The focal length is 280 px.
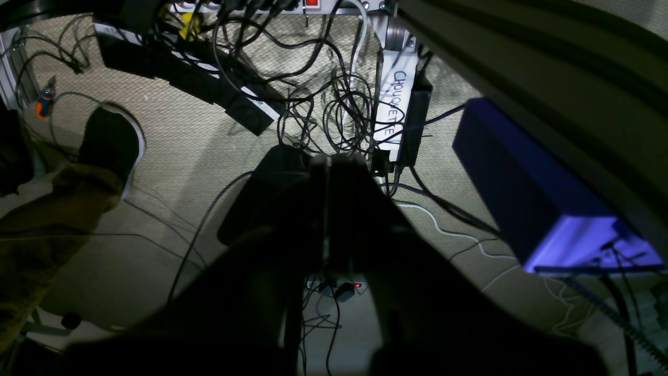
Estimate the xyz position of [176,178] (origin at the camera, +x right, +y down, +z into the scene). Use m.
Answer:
(-0.502, -0.037, 0.867)

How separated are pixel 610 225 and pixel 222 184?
0.898 m

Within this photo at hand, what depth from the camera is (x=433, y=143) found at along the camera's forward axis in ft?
2.799

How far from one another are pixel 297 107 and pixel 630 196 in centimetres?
65.6

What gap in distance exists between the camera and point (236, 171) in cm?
84.8

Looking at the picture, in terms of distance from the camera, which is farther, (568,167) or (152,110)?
(152,110)

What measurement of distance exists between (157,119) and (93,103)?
0.168 m

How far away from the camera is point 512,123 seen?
175mm

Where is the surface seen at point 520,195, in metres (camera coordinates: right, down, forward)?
(0.091, 0.002, 0.142)

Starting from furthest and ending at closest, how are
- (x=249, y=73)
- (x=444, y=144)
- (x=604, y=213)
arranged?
(x=444, y=144), (x=249, y=73), (x=604, y=213)

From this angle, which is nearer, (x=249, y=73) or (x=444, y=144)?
(x=249, y=73)

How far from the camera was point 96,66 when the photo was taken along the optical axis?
0.676 metres

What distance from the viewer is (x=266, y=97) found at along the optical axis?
0.650 meters

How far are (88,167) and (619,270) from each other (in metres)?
1.023

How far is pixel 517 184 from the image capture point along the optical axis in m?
0.145

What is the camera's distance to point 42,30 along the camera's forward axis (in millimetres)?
630

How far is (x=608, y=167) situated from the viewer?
119 millimetres

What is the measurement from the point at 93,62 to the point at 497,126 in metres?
0.892

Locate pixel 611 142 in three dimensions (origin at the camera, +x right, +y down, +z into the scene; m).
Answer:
(0.117, -0.021, 0.120)

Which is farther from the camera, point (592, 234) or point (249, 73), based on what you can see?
point (249, 73)

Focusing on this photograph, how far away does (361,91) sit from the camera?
2.149 ft

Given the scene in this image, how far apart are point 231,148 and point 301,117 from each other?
242 mm

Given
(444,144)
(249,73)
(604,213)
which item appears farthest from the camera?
(444,144)
